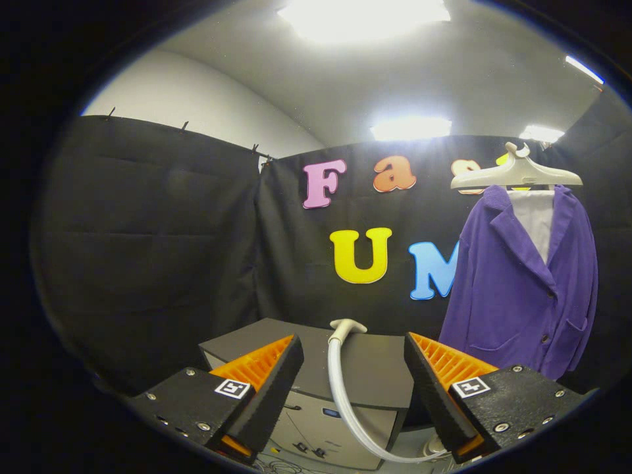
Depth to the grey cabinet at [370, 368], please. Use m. 0.348 m
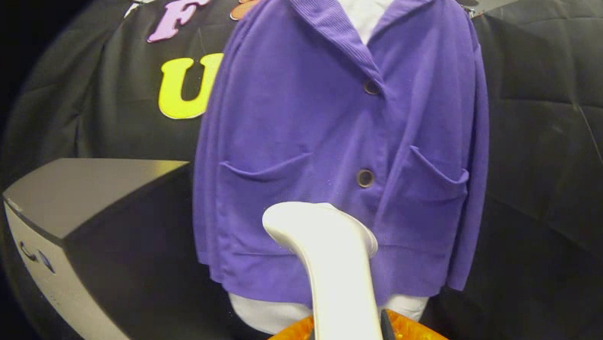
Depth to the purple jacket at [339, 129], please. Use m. 0.291 m
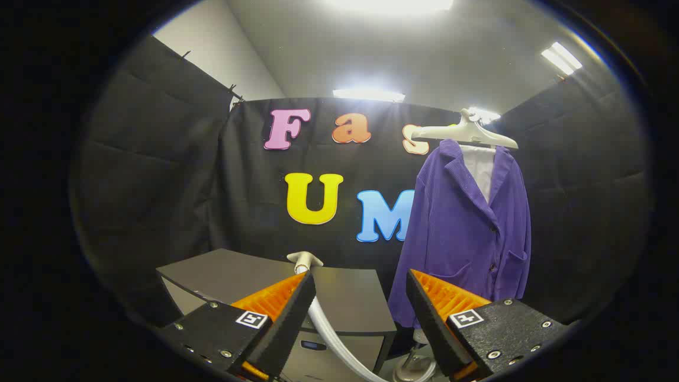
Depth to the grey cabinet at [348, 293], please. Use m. 0.351 m
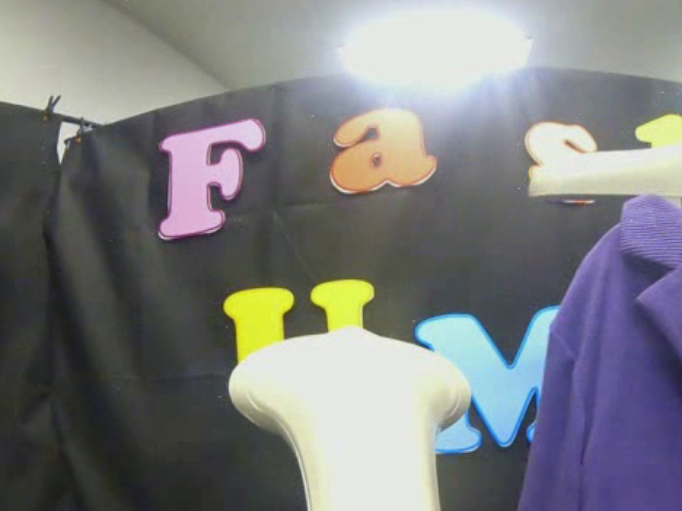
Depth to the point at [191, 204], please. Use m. 1.044 m
